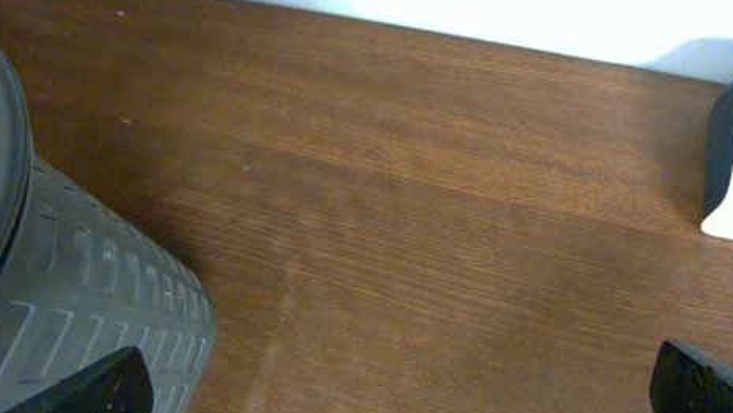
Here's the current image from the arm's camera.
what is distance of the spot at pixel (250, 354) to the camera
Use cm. 40.6 centimetres
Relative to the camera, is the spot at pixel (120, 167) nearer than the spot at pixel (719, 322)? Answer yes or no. no
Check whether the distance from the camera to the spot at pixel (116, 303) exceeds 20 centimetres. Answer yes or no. yes
